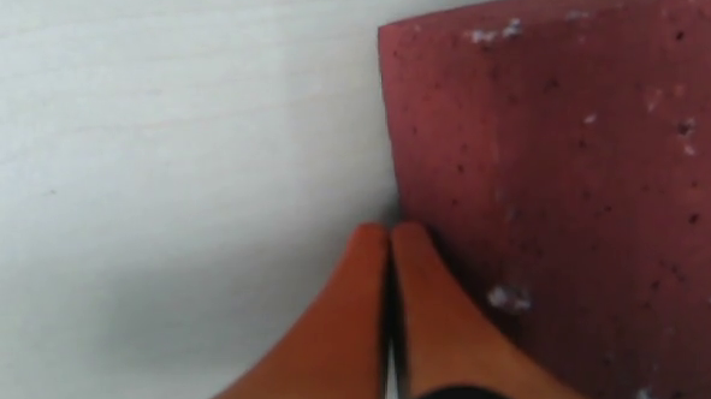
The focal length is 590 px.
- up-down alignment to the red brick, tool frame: up: 0.038 m
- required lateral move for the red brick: right
